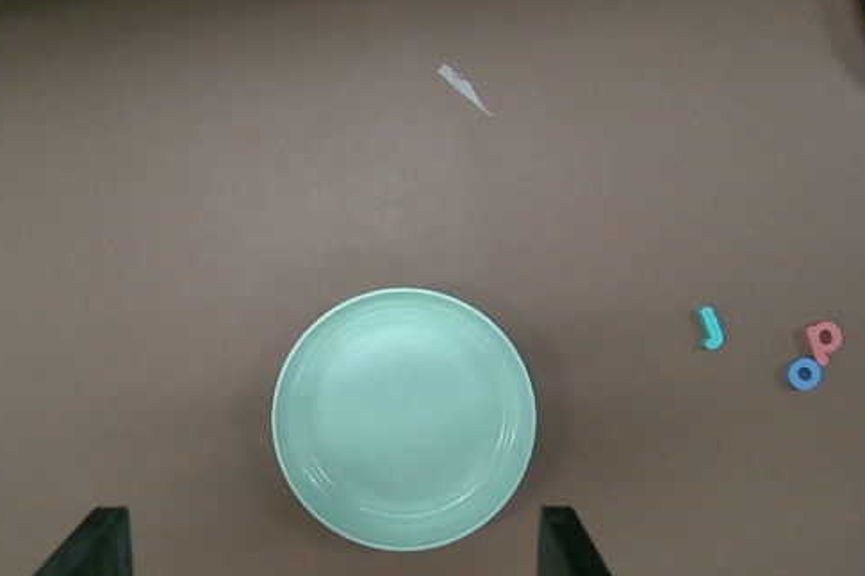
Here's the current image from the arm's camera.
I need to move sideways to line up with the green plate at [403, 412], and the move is 0.028 m to the right.
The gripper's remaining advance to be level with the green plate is 0.369 m.
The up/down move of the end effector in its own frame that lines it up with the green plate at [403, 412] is 0.089 m down.
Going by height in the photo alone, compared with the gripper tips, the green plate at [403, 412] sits higher.
